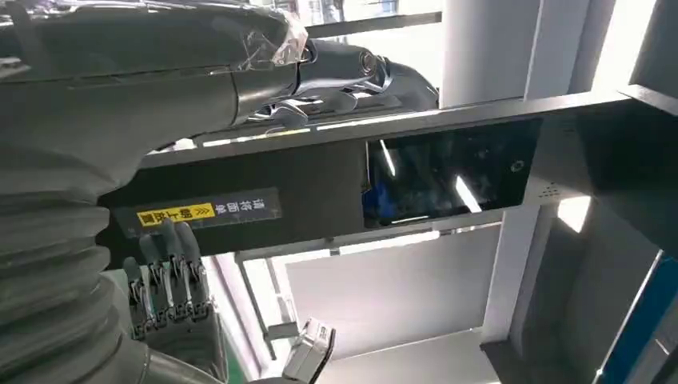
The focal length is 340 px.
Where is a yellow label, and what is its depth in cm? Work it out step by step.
Position in the image: (189, 212)
Opposite edges: (139, 219), (212, 209)
Apparent size = √((212 − 139)² + (219 − 209)²) = 74 px
True size ≈ 9.7 cm
Depth = focal length × true size / apparent size = 340 × 9.7 / 74 = 44.6 cm
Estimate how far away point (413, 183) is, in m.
0.449
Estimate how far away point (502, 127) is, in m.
0.412
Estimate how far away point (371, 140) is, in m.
0.411
